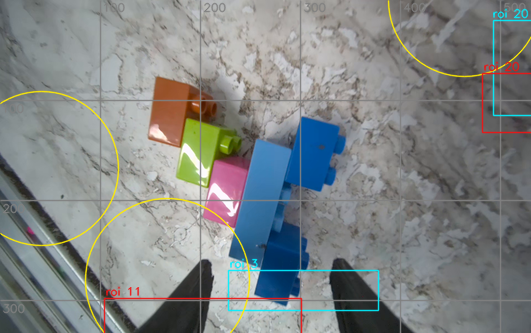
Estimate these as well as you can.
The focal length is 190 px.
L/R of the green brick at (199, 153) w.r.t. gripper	Left.
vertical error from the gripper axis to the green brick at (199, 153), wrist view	Up by 5 centimetres.
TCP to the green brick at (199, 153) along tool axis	3 centimetres.
